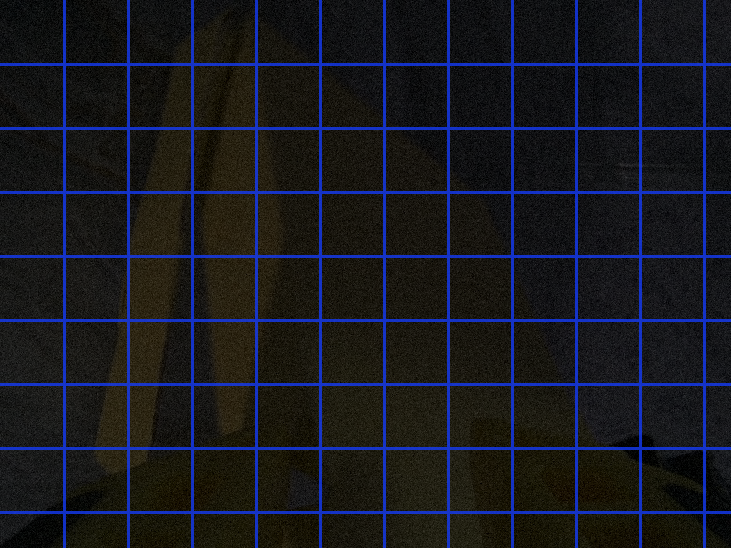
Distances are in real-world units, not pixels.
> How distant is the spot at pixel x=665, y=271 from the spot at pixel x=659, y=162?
about 18.0 cm
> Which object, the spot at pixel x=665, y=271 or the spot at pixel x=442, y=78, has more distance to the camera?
the spot at pixel x=665, y=271
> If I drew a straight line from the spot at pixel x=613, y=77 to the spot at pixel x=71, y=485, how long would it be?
about 70.4 cm
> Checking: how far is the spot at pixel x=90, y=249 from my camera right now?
about 13.4 cm
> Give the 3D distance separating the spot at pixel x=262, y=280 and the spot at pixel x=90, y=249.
about 6.1 cm
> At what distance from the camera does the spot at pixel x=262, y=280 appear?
about 11.4 cm
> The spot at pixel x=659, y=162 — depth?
about 71.8 cm
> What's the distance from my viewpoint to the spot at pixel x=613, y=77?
about 59.6 cm
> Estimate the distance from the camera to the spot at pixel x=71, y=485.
about 14.1 cm
